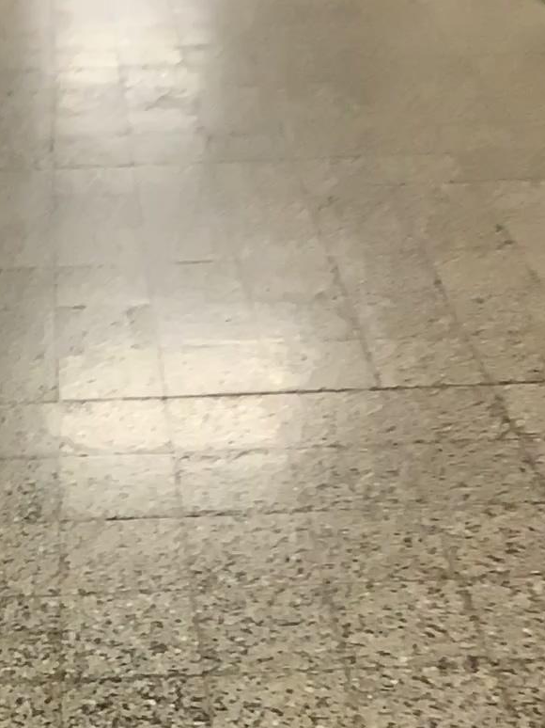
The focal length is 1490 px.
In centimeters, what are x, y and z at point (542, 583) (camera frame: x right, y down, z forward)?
(40, 33, 225)

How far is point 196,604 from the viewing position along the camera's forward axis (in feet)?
7.09

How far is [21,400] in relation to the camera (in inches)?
105

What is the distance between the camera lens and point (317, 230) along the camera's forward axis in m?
3.38

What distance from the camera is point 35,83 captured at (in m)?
4.24

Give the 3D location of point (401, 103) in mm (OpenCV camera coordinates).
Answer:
(338, -687, 4155)

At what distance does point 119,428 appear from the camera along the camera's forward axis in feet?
8.51

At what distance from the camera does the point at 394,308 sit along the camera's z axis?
10.0 feet

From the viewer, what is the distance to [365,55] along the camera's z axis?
4543mm

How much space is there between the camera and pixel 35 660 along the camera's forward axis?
203 cm

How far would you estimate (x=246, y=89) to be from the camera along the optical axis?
423 cm

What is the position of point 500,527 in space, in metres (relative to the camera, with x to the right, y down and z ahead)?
(0.36, 0.26, 2.38)
